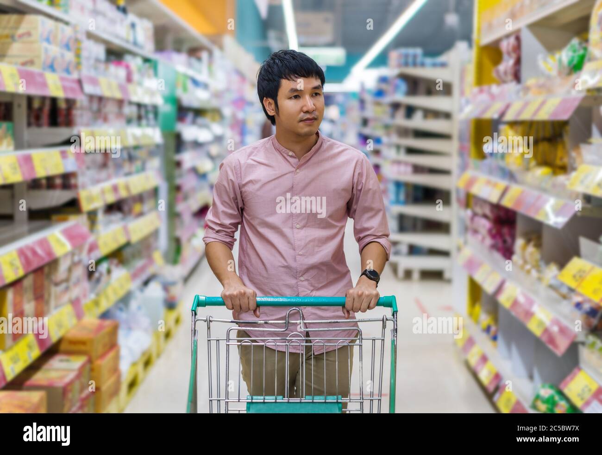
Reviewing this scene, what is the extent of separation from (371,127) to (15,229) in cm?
848

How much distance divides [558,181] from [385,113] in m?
6.52

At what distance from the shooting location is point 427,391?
4.12m

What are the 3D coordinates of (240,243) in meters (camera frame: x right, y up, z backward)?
(-0.18, -0.05, -2.11)

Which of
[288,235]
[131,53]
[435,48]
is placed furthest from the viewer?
[435,48]

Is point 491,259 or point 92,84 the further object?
point 491,259

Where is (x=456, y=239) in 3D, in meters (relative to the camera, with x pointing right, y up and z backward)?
(1.56, -0.12, -7.22)

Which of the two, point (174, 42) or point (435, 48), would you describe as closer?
point (174, 42)

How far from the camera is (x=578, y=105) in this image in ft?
9.58

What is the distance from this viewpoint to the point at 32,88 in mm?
2660

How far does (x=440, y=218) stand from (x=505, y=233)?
3520mm

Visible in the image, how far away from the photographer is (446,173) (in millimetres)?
7984

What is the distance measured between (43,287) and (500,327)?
8.23ft

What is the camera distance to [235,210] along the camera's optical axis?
2.10 m

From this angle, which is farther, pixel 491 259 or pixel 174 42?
pixel 174 42

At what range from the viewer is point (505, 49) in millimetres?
4020

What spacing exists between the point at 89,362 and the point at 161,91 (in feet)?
8.59

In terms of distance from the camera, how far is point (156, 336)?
465 cm

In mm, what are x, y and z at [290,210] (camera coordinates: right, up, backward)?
(-31, 49, -2033)

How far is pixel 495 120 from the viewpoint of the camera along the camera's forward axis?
4531 millimetres

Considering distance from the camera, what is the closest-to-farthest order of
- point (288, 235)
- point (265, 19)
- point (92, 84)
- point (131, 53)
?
point (288, 235)
point (92, 84)
point (131, 53)
point (265, 19)

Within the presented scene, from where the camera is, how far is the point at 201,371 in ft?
14.3

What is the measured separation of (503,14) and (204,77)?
419cm
